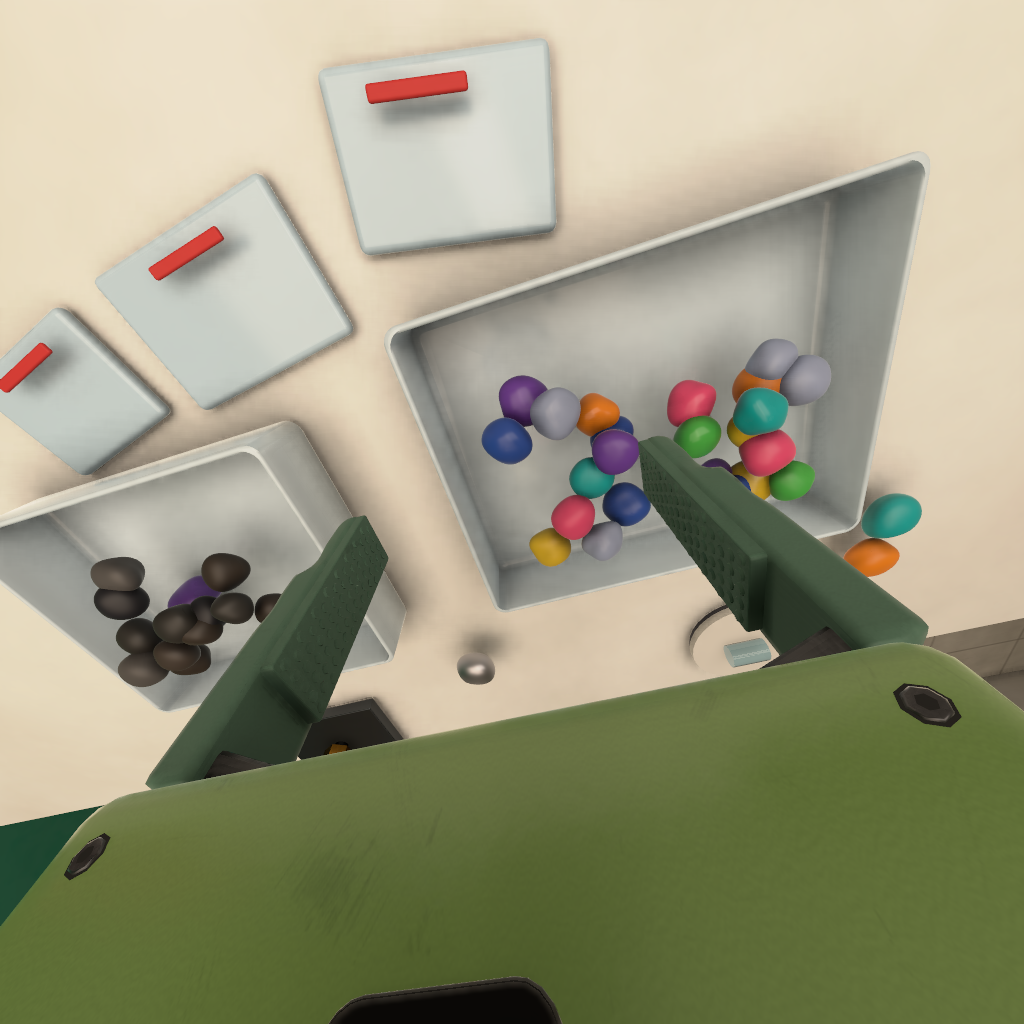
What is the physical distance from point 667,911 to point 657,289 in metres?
0.294

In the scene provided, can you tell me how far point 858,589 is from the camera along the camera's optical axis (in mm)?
62

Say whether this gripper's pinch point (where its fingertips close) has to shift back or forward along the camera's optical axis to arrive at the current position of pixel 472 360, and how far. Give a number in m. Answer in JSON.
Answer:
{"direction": "forward", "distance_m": 0.121}

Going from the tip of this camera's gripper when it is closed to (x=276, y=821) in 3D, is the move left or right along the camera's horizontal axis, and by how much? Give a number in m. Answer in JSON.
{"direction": "left", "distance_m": 0.024}

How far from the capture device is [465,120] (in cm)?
20.3

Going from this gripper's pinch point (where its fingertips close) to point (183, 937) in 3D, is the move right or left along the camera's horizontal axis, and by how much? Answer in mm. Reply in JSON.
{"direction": "left", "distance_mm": 29}

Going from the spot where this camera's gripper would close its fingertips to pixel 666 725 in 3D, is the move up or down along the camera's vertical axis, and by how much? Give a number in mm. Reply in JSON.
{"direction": "down", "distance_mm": 26}

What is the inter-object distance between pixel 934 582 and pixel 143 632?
72.1 cm

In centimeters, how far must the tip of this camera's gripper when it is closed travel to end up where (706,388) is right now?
15.6

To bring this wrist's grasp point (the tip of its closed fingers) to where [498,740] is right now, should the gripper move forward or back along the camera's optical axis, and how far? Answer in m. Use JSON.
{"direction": "back", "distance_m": 0.102}

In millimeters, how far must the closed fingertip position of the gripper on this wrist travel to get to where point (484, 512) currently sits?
183

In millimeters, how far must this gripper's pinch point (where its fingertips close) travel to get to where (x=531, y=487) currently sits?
173

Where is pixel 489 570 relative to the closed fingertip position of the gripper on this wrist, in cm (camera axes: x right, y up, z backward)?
(-1.5, -5.0, -16.3)

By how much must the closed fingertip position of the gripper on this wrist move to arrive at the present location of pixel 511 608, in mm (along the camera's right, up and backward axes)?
(3, -81, -164)

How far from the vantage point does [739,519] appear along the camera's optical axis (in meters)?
0.084

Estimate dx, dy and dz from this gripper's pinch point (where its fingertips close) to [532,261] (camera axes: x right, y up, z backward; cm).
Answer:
(1.6, 15.7, -9.7)

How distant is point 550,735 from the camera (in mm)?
43

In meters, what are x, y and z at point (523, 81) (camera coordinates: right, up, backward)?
(0.006, 0.221, -0.196)

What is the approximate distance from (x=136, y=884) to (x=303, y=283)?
281 millimetres

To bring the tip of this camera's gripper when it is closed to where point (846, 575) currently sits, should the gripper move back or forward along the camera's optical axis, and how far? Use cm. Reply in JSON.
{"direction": "back", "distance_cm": 8.1}
